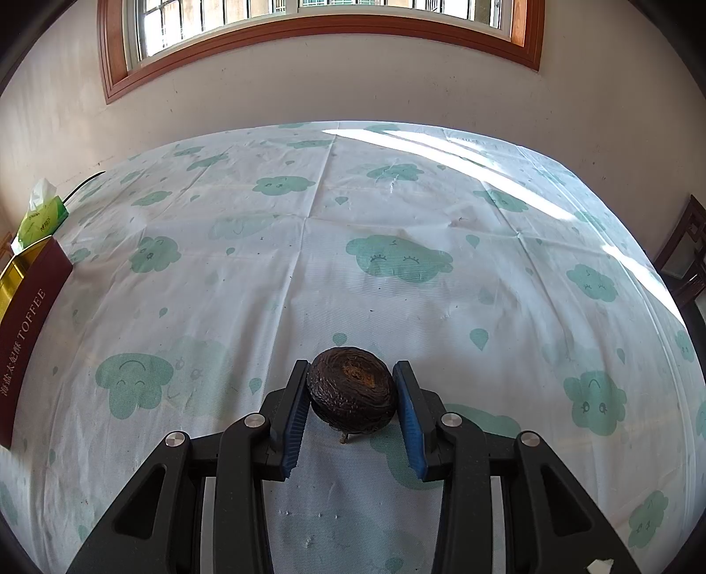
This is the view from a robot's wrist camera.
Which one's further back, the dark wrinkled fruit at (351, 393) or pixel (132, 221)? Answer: pixel (132, 221)
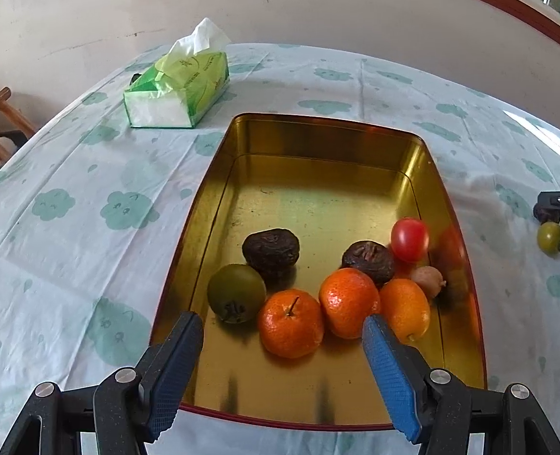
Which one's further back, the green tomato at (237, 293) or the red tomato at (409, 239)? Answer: the red tomato
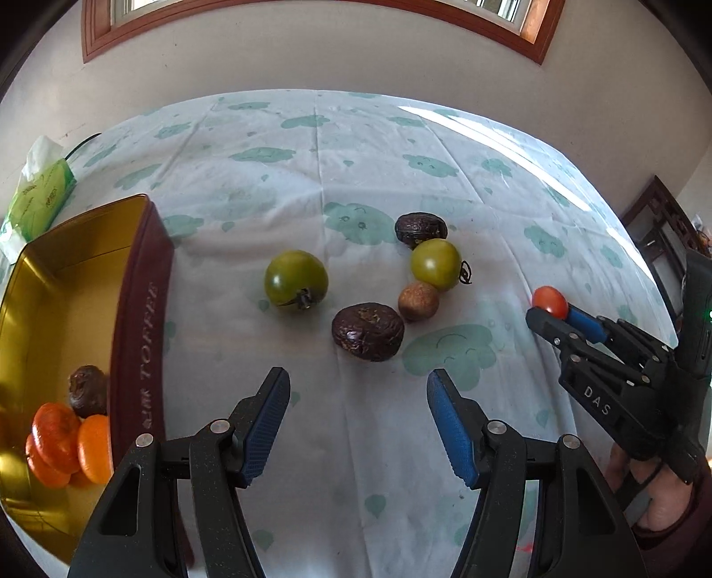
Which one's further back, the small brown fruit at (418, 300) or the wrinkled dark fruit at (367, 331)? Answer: the small brown fruit
